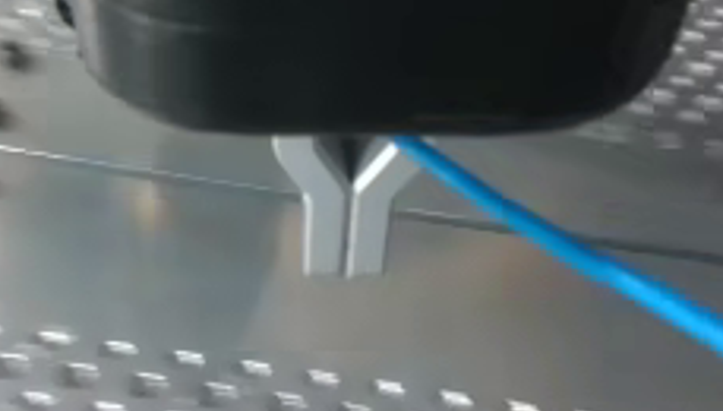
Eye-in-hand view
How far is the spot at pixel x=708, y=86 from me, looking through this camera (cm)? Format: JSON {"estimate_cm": 40.5}
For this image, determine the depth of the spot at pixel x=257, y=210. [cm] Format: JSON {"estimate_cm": 32.0}
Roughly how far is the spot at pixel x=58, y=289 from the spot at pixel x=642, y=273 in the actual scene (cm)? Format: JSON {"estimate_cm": 19.2}
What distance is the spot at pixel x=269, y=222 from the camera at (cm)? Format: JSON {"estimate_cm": 31.8}
